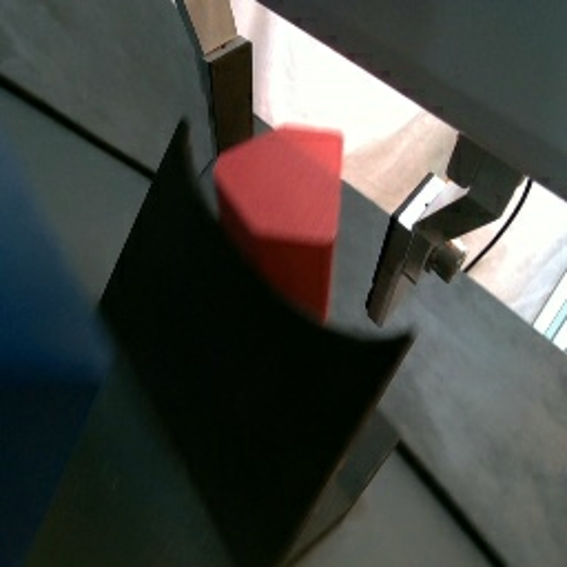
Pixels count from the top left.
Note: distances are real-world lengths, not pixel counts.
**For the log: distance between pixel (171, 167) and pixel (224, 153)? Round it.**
About 3 cm.

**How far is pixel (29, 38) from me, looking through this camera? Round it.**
About 32 cm.

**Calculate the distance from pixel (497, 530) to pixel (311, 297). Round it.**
About 24 cm.

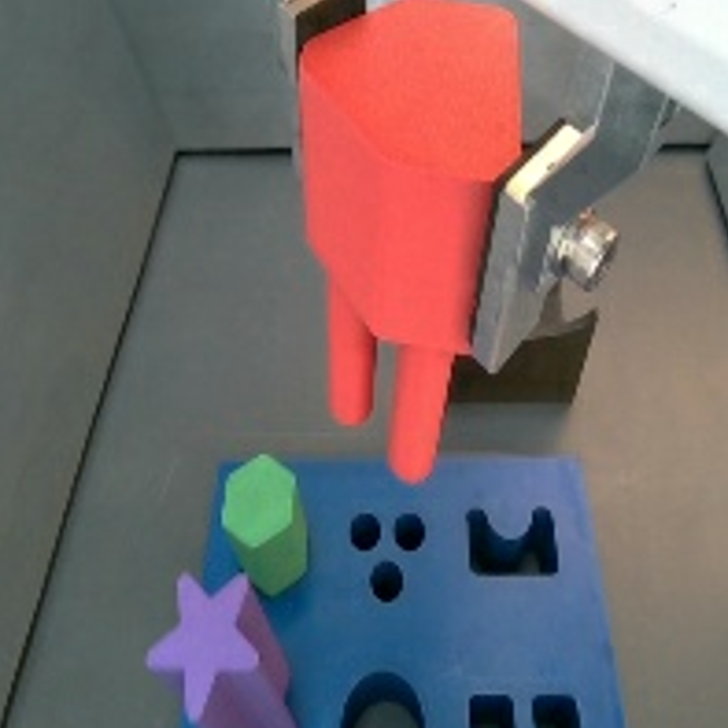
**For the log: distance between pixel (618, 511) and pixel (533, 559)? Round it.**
About 7 cm.

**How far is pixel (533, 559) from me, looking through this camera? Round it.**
About 38 cm.

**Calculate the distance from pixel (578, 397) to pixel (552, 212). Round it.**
About 36 cm.

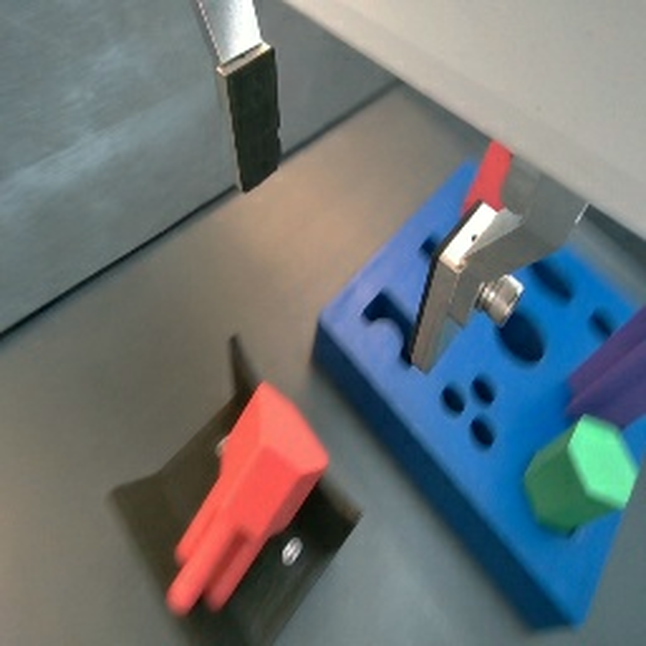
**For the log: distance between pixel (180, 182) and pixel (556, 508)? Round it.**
About 37 cm.

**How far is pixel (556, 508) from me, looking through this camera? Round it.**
About 25 cm.

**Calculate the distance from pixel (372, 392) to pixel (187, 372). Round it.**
About 15 cm.

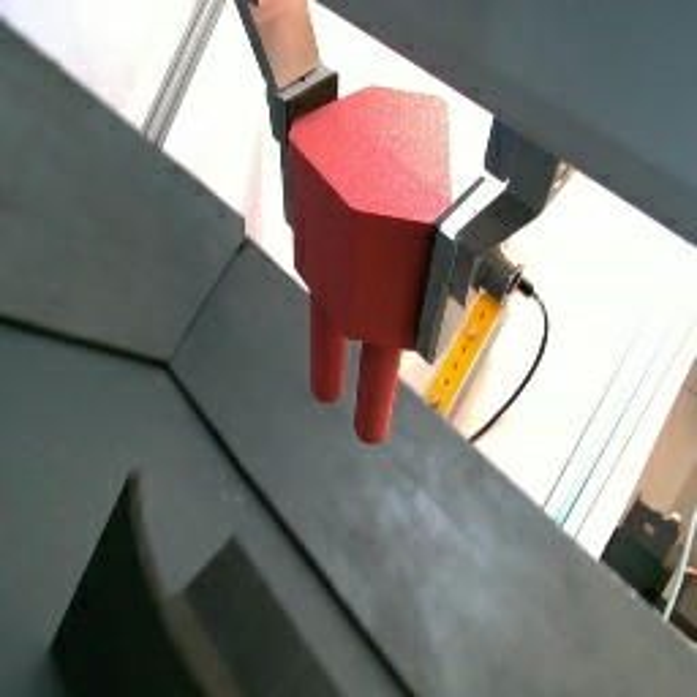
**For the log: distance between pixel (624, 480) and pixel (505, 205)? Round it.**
About 51 cm.

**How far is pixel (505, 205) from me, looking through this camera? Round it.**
About 10 cm.

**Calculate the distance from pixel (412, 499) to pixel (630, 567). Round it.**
About 410 cm.

